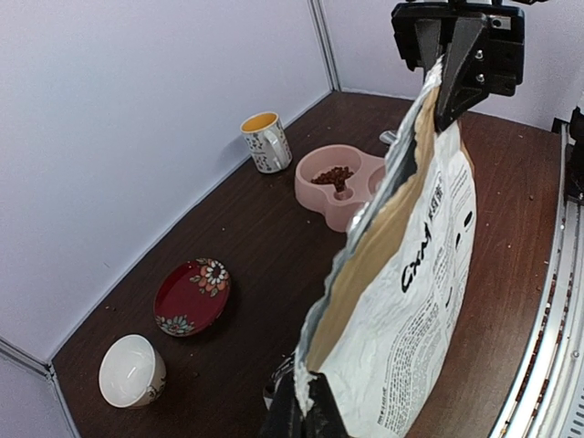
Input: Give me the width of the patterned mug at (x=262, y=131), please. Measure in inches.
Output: ~3.2 in
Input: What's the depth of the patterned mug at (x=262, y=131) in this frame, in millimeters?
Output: ~608 mm
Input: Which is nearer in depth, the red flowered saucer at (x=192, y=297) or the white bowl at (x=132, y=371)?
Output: The white bowl
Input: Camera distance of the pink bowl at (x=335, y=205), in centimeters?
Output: ~50.5 cm
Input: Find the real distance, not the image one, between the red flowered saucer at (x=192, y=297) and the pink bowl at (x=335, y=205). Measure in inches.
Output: ~11.5 in
